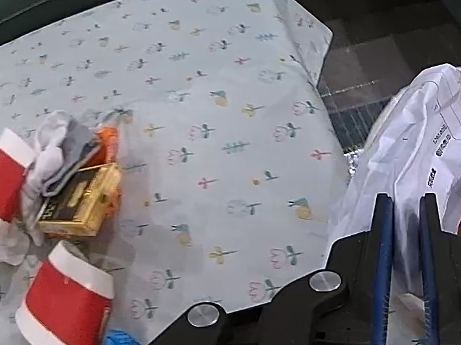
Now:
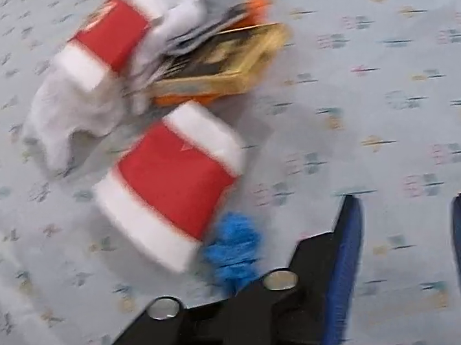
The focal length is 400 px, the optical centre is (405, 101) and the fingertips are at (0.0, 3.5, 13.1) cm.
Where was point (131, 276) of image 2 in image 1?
out of view
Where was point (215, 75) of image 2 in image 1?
[70, 221]
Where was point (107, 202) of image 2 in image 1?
[23, 329]
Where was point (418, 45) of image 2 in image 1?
[257, 146]
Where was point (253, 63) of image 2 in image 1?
[92, 210]
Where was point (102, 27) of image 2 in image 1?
out of view
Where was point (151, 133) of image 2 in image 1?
[42, 269]
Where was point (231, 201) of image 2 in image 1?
[113, 318]
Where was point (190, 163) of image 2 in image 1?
[72, 293]
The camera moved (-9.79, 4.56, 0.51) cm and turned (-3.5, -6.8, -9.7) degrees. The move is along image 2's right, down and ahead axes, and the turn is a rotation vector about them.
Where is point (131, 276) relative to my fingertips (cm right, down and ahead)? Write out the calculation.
Same point in image 1: out of view, so can't triangulate
Depth: about 18.6 cm
Right of the camera: about -17.0 cm
Down from the camera: about 10.9 cm
From the fingertips = (right, down, depth) - fingertips = (-17.0, 10.9, 18.6) - (0.0, 3.5, 13.1) = (-17.0, 7.4, 5.5) cm
Between the fingers? no
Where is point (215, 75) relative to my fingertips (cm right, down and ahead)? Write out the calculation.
Same point in image 1: (70, 221)
Lens distortion: too large to triangulate
Depth: about 20.8 cm
Right of the camera: about -10.7 cm
Down from the camera: about -1.5 cm
From the fingertips = (right, down, depth) - fingertips = (-10.7, -1.5, 20.8) - (0.0, 3.5, 13.1) = (-10.7, -5.0, 7.7) cm
Between the fingers? no
